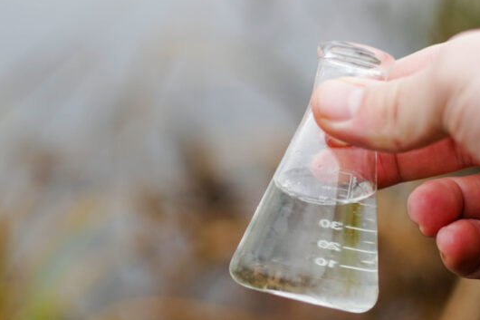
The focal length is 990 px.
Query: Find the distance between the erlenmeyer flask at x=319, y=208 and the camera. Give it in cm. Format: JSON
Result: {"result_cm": 31.4}
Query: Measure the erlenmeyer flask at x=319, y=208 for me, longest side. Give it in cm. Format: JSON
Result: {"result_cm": 8.3}
